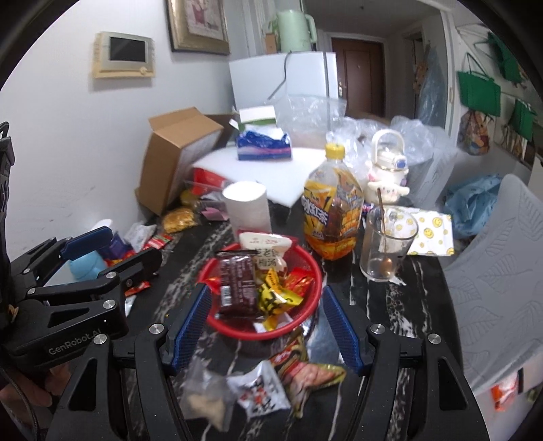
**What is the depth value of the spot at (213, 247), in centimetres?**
43.9 centimetres

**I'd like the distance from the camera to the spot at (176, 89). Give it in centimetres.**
59.0 centimetres

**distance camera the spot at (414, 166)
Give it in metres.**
0.479 metres

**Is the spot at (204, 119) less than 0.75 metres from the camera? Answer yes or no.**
yes

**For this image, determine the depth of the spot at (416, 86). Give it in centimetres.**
132.1 centimetres

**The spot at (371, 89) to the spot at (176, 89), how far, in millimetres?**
3478 millimetres

